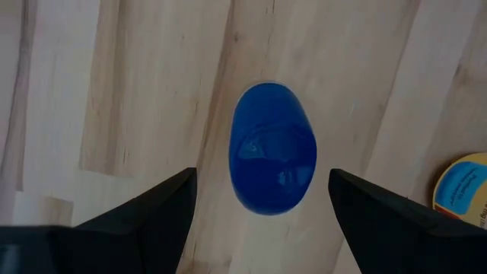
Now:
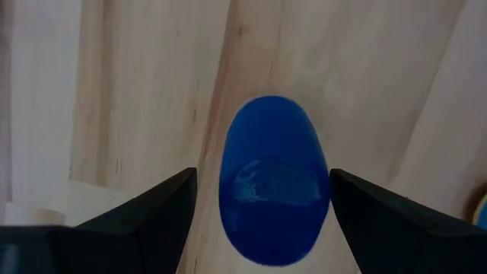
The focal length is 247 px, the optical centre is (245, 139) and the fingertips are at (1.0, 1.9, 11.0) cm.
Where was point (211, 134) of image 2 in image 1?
[211, 125]
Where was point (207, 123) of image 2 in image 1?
[208, 115]
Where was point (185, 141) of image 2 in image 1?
[188, 132]
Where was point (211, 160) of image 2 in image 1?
[212, 148]
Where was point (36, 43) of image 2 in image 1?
[55, 46]
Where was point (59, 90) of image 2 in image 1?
[74, 87]
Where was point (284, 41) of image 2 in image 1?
[273, 45]
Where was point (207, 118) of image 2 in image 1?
[208, 110]
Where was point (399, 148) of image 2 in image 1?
[370, 136]
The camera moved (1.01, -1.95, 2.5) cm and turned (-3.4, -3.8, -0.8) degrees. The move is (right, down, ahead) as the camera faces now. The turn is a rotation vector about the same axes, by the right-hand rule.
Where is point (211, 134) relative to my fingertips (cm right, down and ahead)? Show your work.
Match in image 1: (211, 125)
Lens distortion: small
With the camera's turn undone = (211, 125) rotated by (3.4, 3.8, 0.8) degrees = (228, 110)
Disparity in y = 110 - 134 = -24 px
Pixels from centre = 110 - 139 = -29 px
Depth = (focal length × move down - pixels from centre × move ahead) / disparity = (247 × (-1.95) - (-29) × 2.5) / (-24) = (-481.65 - (-72.5)) / (-24) = -409.15 / (-24) = 17.0 cm
Right of the camera = (x - centre x) × depth / focal length = (211 - 245) × 17.0 / 247 = -2.3 cm
Down from the camera = (y - centre y) × depth / focal length = (134 - 139) × 17.0 / 247 = -0.3 cm
Offset = (right, down, depth) - fingertips = (-2.3, -0.3, 17.0) - (1.0, 1.9, 11.0) = (-3.3, -2.2, 6.0) cm
Would the fingertips close on that exact spot? no
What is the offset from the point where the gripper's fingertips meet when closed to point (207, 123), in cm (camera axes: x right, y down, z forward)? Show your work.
Match in image 1: (208, 115)
Lens distortion: small
With the camera's turn undone = (208, 115) rotated by (3.4, 3.8, 0.8) degrees = (225, 100)
Disparity in y = 100 - 123 = -23 px
Pixels from centre = 100 - 139 = -39 px
Depth = (focal length × move down - pixels from centre × move ahead) / disparity = (247 × (-1.95) - (-39) × 2.5) / (-23) = (-481.65 - (-97.5)) / (-23) = -384.15 / (-23) = 16.7 cm
Right of the camera = (x - centre x) × depth / focal length = (207 - 245) × 16.7 / 247 = -2.6 cm
Down from the camera = (y - centre y) × depth / focal length = (123 - 139) × 16.7 / 247 = -1.1 cm
Offset = (right, down, depth) - fingertips = (-2.6, -1.1, 16.7) - (1.0, 1.9, 11.0) = (-3.6, -3.0, 5.7) cm
Would the fingertips close on that exact spot? no
